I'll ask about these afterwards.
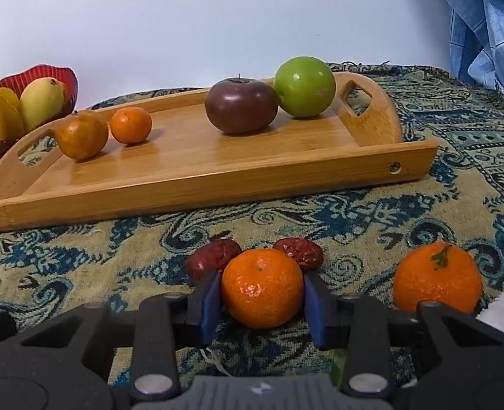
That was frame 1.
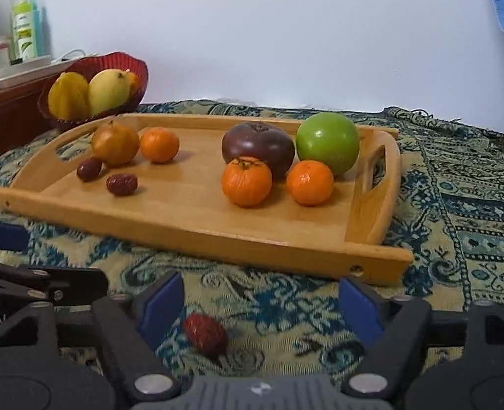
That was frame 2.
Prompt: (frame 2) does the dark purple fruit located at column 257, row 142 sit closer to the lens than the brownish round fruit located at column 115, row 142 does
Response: Yep.

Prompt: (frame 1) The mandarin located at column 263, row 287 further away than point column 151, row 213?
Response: Nope.

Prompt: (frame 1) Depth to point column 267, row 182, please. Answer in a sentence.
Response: Along the camera's viewing axis, point column 267, row 182 is 23.0 centimetres out.

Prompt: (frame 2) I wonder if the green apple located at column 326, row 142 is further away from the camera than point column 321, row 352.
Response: Yep.

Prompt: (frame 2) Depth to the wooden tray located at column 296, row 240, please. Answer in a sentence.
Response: The wooden tray located at column 296, row 240 is at a depth of 21.8 centimetres.

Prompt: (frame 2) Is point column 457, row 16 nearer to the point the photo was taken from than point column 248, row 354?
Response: Nope.

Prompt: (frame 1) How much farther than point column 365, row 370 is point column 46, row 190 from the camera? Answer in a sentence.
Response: Depth-wise, point column 46, row 190 exceeds point column 365, row 370 by 23.0 centimetres.

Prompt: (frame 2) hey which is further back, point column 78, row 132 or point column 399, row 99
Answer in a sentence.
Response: Between point column 78, row 132 and point column 399, row 99, the one lying at greater depth is point column 399, row 99.

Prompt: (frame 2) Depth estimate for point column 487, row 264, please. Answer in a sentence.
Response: The scene depth at point column 487, row 264 is 22.3 centimetres.

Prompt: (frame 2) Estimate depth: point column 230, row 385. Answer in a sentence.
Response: The scene depth at point column 230, row 385 is 5.8 centimetres.

